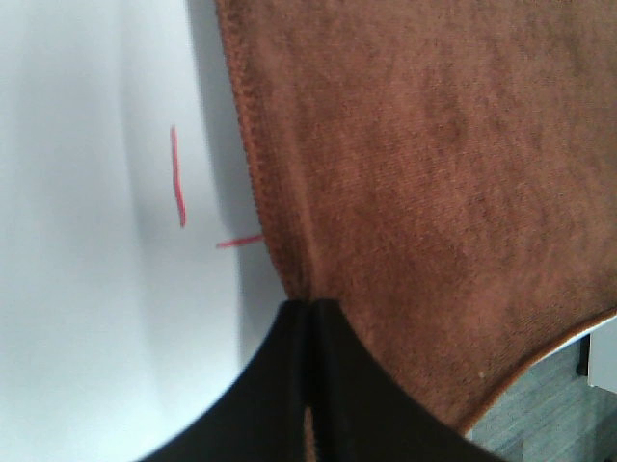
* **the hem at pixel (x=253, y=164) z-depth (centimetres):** 14.7
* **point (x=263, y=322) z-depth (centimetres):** 16.7
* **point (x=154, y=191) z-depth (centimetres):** 14.0
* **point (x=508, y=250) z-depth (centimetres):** 21.8
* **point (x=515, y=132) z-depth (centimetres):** 22.3
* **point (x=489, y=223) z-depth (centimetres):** 21.1
